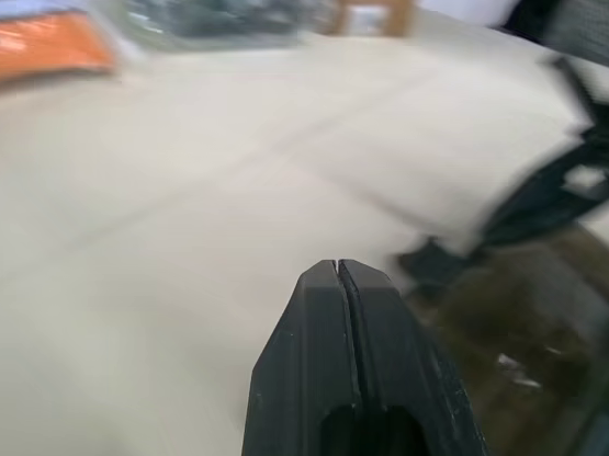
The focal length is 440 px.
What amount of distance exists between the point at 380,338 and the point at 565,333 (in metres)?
0.174

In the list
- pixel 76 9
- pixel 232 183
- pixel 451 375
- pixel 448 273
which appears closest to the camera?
pixel 451 375

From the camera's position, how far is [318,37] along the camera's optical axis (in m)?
0.519

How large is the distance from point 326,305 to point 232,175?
0.707ft

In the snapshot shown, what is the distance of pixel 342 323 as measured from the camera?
0.223 ft

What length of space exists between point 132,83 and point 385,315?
35.6 cm

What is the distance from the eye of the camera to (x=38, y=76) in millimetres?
325

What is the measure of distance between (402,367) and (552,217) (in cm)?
17.4

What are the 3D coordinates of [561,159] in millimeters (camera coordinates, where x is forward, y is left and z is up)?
(202, -119, 32)

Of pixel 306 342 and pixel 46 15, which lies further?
pixel 46 15

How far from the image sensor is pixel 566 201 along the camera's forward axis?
0.656 ft

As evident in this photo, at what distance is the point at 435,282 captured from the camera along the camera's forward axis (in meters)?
0.202

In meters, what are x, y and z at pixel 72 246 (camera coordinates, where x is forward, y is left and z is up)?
(0.213, 0.116, -0.009)

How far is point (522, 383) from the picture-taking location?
6.99 inches

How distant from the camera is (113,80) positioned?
0.359 meters

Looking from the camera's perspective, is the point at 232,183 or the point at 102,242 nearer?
the point at 102,242

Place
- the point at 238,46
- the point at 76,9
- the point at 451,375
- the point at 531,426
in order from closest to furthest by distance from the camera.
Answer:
1. the point at 451,375
2. the point at 531,426
3. the point at 76,9
4. the point at 238,46

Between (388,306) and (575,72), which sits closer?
(388,306)

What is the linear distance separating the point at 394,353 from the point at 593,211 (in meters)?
0.184

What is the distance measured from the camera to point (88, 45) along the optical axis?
1.101 ft

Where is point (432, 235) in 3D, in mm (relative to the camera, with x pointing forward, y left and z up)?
(248, -73, -4)

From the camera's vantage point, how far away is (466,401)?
0.061 meters
